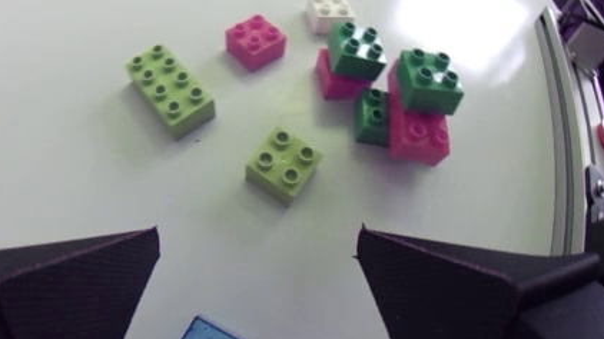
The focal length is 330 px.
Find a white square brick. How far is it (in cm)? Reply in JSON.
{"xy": [329, 10], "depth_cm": 22.9}
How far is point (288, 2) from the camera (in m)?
0.263
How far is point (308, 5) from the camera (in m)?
0.248
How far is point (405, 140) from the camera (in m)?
0.159
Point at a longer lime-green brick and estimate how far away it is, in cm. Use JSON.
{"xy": [176, 96], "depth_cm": 19.0}
